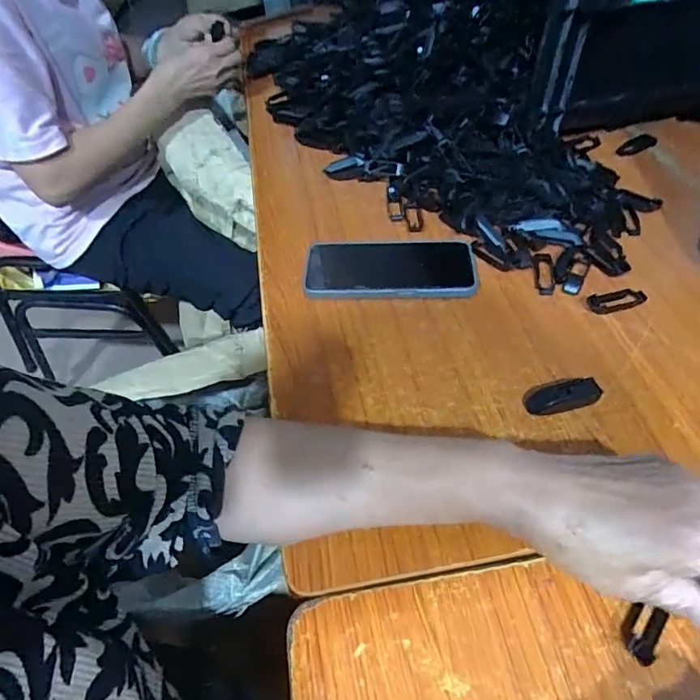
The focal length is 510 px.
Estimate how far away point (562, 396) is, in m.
0.387
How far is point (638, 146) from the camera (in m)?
0.636
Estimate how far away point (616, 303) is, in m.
0.458
